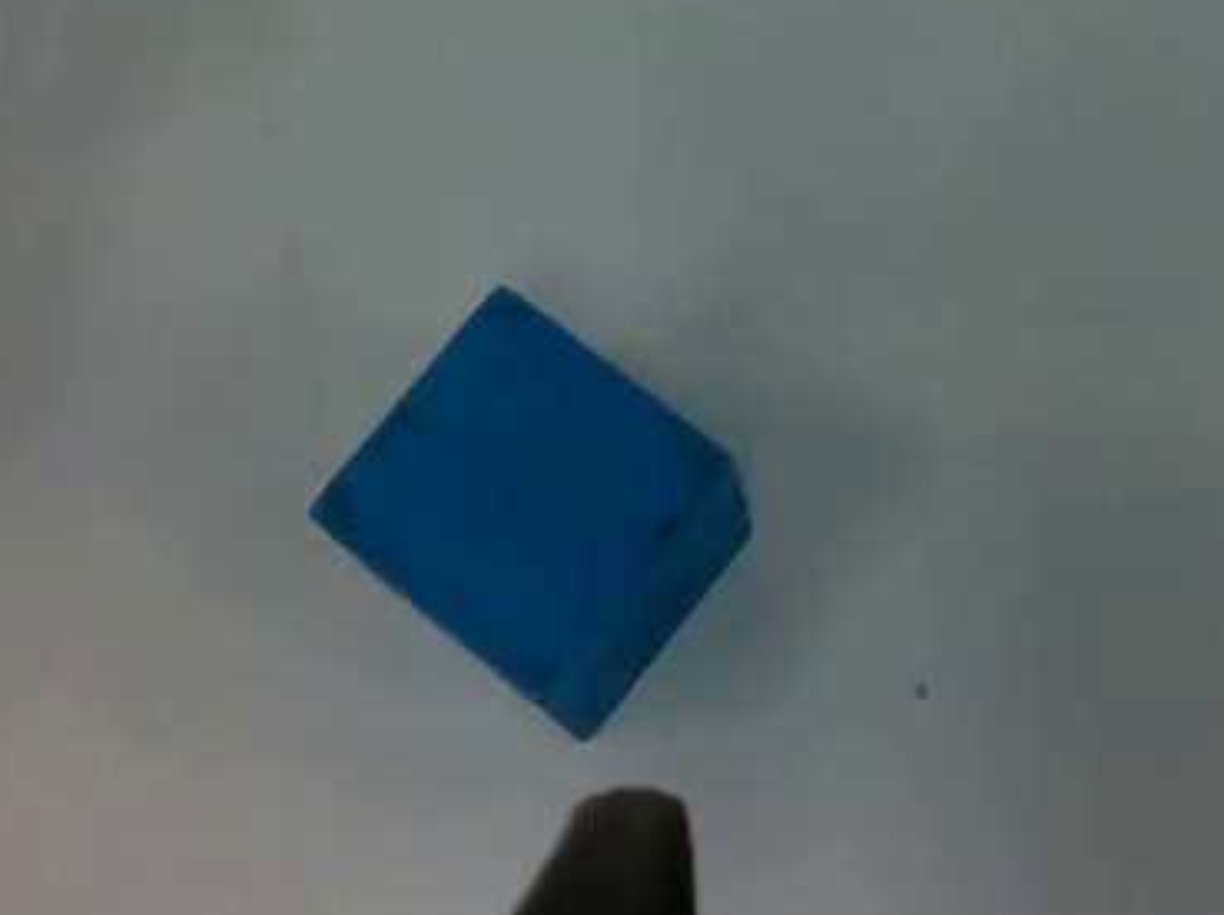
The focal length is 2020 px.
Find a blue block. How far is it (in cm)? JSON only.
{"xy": [529, 495], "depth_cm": 32.2}
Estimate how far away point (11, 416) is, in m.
0.39
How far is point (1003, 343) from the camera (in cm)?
38.3
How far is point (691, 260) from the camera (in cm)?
39.3
